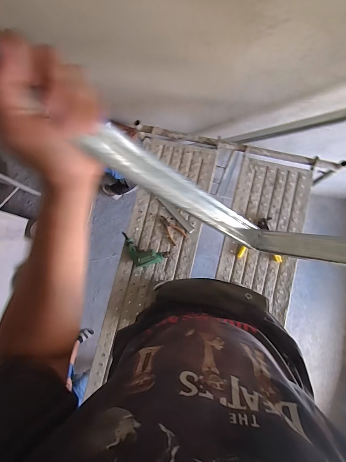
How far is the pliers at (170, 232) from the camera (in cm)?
152.3
